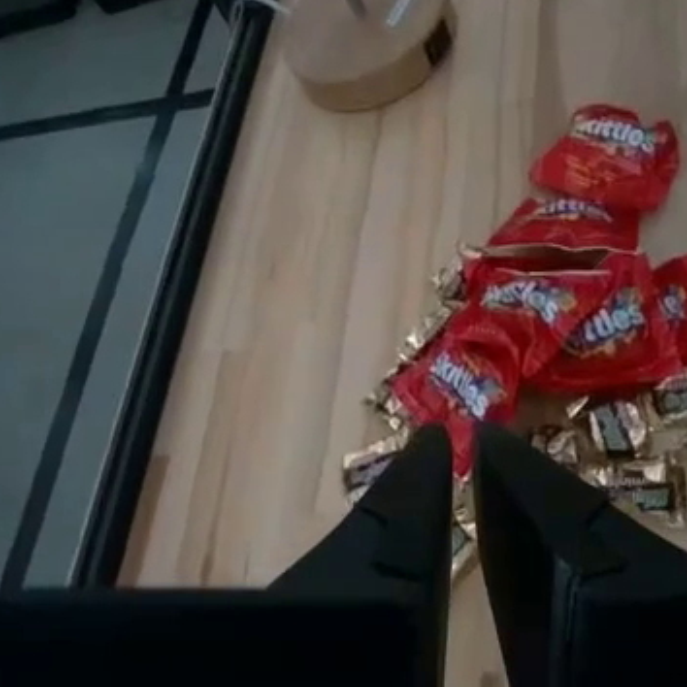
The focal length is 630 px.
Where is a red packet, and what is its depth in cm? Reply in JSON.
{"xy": [608, 165], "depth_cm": 38.6}
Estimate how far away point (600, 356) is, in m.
0.318
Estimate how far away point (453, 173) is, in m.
0.440
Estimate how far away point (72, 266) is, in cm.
184.5
